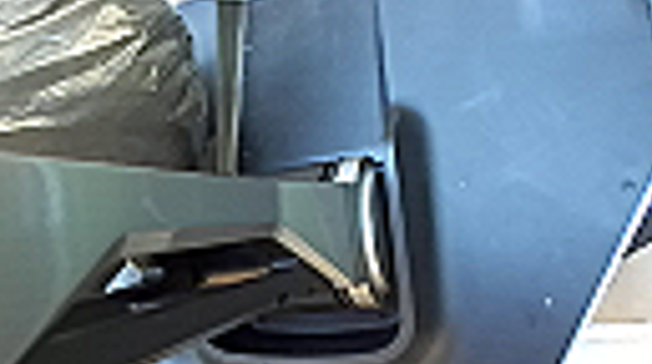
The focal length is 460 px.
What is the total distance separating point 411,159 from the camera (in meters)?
0.405

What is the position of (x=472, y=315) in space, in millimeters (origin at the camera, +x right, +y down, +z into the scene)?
(119, 109, 366)

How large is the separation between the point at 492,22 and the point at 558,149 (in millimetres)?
129

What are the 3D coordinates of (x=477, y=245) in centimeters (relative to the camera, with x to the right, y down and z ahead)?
(12.6, 5.3, 37.5)

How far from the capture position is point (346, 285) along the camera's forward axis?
1.032ft

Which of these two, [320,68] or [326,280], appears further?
[320,68]

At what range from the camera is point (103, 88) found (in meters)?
0.338

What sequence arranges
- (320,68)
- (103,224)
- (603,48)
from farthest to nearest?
1. (320,68)
2. (603,48)
3. (103,224)

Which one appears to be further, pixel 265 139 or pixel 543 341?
pixel 265 139

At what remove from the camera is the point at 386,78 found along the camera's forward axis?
1.420ft

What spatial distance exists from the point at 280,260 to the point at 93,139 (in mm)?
161

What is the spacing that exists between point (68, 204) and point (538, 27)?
38.8 centimetres

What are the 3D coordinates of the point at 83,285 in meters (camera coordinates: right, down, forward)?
(-0.075, 0.032, 0.145)

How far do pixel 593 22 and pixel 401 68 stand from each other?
0.165 metres

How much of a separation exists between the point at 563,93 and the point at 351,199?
20.8 centimetres

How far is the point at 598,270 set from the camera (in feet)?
1.125

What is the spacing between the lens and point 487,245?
37.2 centimetres

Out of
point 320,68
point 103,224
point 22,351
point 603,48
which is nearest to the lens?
point 22,351

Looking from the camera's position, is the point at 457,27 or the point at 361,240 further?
the point at 457,27

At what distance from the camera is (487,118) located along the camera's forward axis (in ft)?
1.288

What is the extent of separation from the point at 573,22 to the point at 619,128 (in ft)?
0.326

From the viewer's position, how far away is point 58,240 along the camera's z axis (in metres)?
0.138

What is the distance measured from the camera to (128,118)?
1.144 feet
